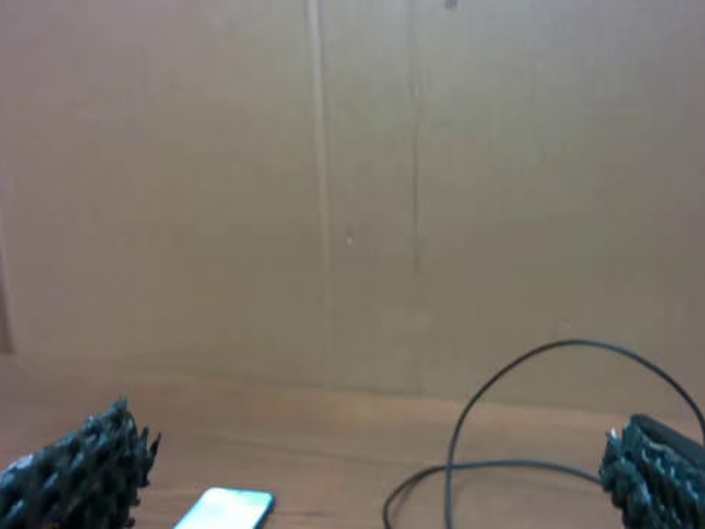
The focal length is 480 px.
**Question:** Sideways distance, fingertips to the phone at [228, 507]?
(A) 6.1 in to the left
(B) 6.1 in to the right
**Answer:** (A) 6.1 in to the left

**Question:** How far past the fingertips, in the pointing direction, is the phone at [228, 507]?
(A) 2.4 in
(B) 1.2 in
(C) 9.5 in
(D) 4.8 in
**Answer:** (C) 9.5 in

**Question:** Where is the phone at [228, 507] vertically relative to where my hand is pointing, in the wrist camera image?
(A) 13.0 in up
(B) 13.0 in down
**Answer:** (B) 13.0 in down

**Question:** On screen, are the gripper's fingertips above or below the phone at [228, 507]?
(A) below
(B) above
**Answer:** (B) above

